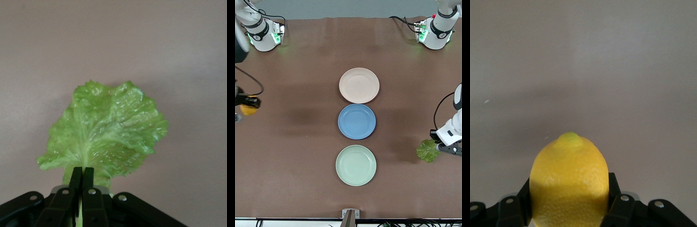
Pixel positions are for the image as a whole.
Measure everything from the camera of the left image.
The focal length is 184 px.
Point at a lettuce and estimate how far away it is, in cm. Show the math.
Pixel: (105, 135)
Opposite edges: (64, 111), (141, 163)
Size in the image = √((141 − 64)² + (163 − 111)²) = 93 px
Real size ≈ 9.5 cm
Depth = focal length × real size / size in the image = 184 × 9.5 / 93 = 18.8 cm
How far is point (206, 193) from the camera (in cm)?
31.1
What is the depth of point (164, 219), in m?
0.091
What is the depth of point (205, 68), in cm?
29.0
